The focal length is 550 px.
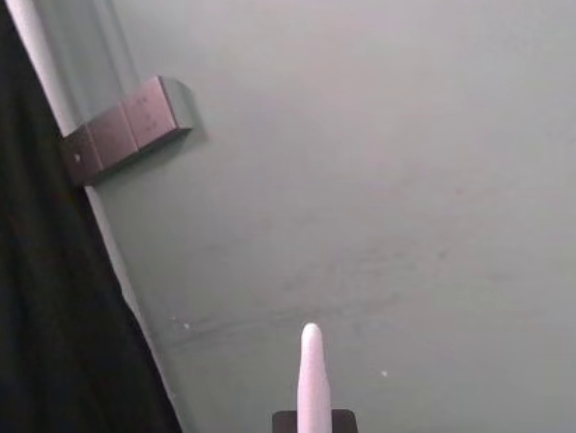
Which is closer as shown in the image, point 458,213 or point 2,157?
point 458,213

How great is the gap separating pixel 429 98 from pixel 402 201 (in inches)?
5.30

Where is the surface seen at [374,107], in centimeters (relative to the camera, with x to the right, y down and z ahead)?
(11.4, -14.4, 73.1)

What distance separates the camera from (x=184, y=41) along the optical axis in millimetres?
857

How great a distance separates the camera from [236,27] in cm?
81.0

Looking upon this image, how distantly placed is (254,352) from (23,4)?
75.1 cm

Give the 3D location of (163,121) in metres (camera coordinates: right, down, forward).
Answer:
(-0.194, -0.148, 0.855)

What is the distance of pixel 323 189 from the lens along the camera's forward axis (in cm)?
78.4

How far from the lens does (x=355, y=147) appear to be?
75.2 centimetres

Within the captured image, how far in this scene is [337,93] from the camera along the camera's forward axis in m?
0.753

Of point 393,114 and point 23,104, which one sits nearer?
point 393,114

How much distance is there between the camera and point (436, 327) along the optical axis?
734 millimetres

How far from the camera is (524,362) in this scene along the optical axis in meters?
0.686

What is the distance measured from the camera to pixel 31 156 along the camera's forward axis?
3.148 feet

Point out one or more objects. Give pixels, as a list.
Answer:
- handle [310, 390]

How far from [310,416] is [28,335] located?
887 millimetres

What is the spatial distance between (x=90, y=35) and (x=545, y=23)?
2.349ft

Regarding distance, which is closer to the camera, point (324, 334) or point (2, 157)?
point (324, 334)
